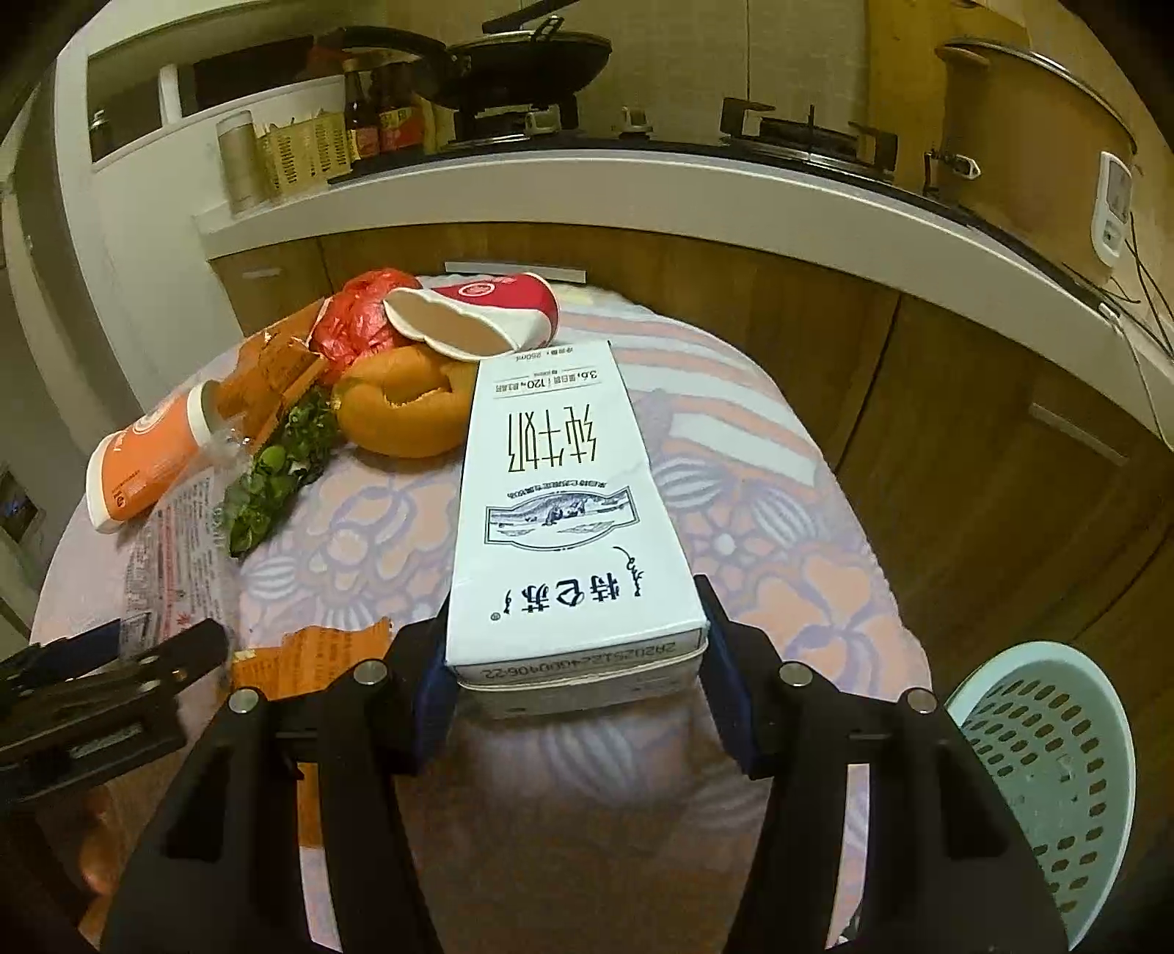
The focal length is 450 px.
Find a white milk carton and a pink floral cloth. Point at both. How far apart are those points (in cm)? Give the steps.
White milk carton: pixel (572, 607), depth ≈ 9.0 cm
Pink floral cloth: pixel (609, 829), depth ≈ 10.3 cm
Difference in the image plane ≈ 7.7 cm
Depth difference = 10.3 − 9.0 = 1.3 cm
Straight-line distance = √(difference in the image plane² + depth difference²) = √(7.7² + 1.3²) = 7.8 cm
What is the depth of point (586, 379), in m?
0.155
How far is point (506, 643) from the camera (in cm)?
8.5
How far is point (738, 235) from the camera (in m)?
0.248
